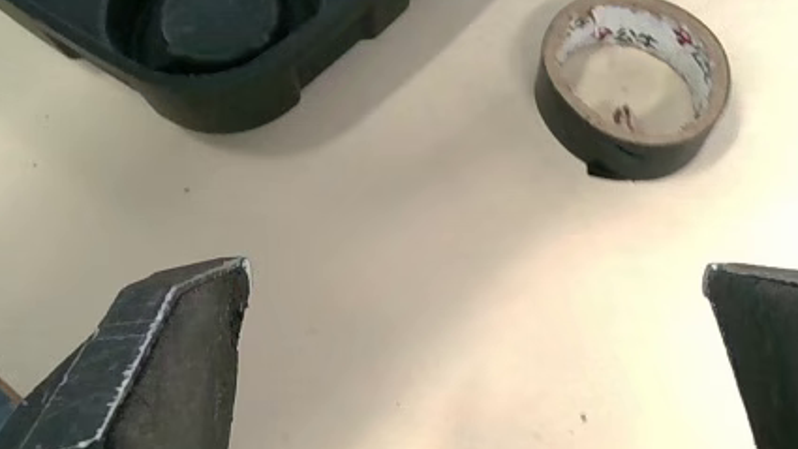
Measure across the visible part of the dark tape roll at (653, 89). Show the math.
Actual size ≈ 5.0 cm
Opposite edges: (540, 72), (725, 101)
Size in pixels = √((725 - 540)² + (101 - 72)²) = 187 px
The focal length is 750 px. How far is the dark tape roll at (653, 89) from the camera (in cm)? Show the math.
Depth = focal length × actual size / size in pixels = 750 × 5.0 / 187 = 20.1 cm
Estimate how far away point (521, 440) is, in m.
0.181
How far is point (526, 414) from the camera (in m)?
0.183
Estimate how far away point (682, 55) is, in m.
0.210
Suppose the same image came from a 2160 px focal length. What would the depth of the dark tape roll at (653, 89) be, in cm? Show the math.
Depth = focal length × actual size / size in pixels = 2160 × 5.0 / 187 = 57.8 cm
